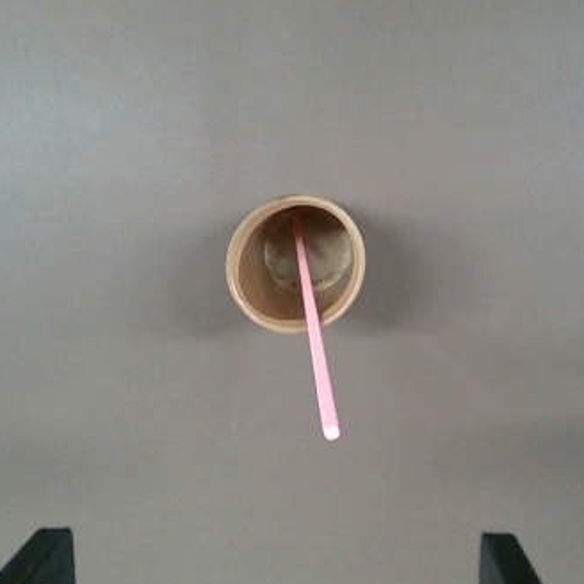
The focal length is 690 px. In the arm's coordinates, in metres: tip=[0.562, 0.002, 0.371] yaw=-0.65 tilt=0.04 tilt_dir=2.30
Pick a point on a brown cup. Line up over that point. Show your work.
Brown cup: at (337, 250)
Spot straight below the gripper: (328, 321)
Gap right in the picture ≈ 0.007 m
Gap up in the picture ≈ 0.055 m
Picture right, in the arm's axes = (cos(yaw), sin(yaw)) = (cos(-0.65), sin(-0.65)) = (0.796, -0.605)
Picture up, in the arm's axes = (-sin(yaw), cos(yaw)) = (0.605, 0.796)
Move = gap right × picture right + gap up × picture up = 0.007 × (0.796, -0.605) + 0.055 × (0.605, 0.796) = (0.039, 0.040) m
Goal = tip + move = (0.562, 0.002) + (0.039, 0.040) = (0.601, 0.042) m
Distance to move = √(0.039² + 0.040²) = 0.056 m
Lined up to begin with (within 0.02 m)? 0.056 ≥ 0.02, so no
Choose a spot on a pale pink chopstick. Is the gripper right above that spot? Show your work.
Pale pink chopstick: at (314, 333)
Spot straight below the gripper: (328, 321)
Gap right in the picture ≈ -0.002 m
Gap up in the picture ≈ 0.020 m
Picture right, in the arm's axes = (cos(yaw), sin(yaw)) = (cos(-0.65), sin(-0.65)) = (0.796, -0.605)
Picture up, in the arm's axes = (-sin(yaw), cos(yaw)) = (0.605, 0.796)
Move = gap right × picture right + gap up × picture up = -0.002 × (0.796, -0.605) + 0.020 × (0.605, 0.796) = (0.011, 0.017) m
Goal = tip + move = (0.562, 0.002) + (0.011, 0.017) = (0.573, 0.019) m
Distance to move = √(0.011² + 0.017²) = 0.02025 m
Lined up (within 0.02 m)? 0.02025 ≥ 0.02, so no
